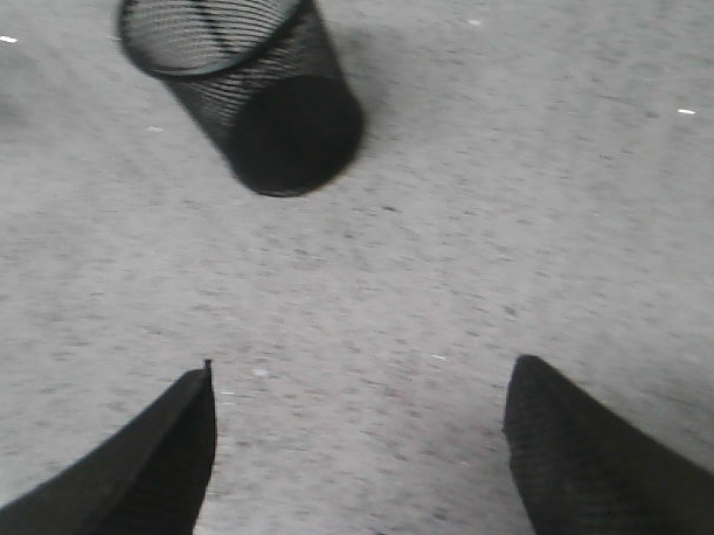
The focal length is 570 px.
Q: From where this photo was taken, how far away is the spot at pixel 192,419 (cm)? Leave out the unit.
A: 9.8
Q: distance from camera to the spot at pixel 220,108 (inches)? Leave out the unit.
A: 9.4
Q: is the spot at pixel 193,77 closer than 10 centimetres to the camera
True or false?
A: false
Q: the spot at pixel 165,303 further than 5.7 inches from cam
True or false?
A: true
